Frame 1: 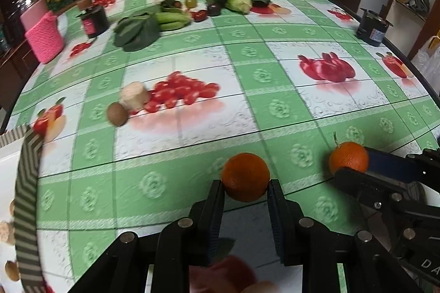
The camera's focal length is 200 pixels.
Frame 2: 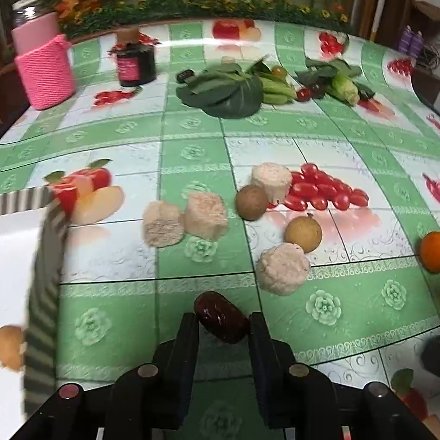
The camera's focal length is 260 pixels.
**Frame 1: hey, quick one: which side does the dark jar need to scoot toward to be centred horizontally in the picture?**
right

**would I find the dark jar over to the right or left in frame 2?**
left

